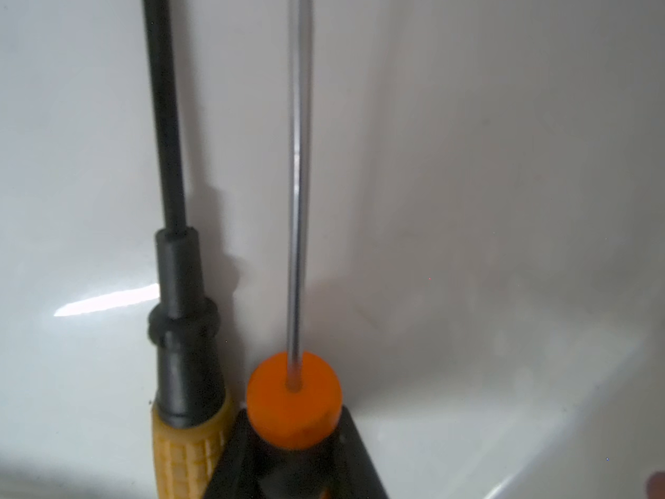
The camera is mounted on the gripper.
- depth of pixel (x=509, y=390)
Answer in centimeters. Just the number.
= 10.2
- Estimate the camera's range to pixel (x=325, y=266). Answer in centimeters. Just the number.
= 8.5
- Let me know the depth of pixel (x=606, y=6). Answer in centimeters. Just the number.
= 6.4
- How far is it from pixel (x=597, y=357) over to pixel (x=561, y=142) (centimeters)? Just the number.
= 5.4
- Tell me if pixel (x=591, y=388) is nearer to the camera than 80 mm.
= No.
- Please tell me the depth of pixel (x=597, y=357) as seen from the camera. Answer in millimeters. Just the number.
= 97
